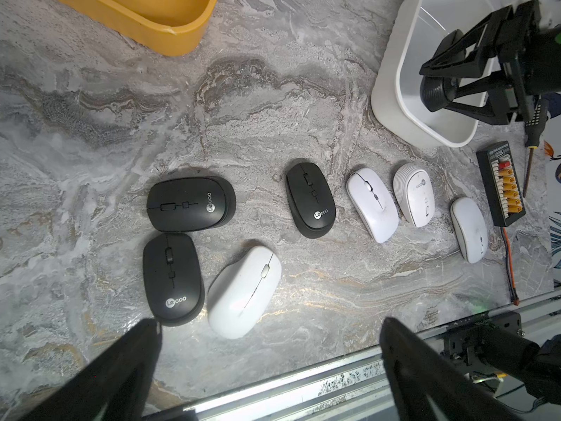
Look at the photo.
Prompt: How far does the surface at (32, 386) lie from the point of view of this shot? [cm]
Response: Close to 23.2 cm.

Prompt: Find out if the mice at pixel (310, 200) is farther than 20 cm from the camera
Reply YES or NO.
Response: YES

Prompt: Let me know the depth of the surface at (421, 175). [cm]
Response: I'd say 37.1 cm.

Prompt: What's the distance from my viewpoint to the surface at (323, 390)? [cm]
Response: 34.9 cm from the camera.

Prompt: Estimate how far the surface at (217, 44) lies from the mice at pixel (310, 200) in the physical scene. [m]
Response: Looks like 0.221 m.

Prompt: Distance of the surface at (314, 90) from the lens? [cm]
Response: Depth: 33.9 cm.

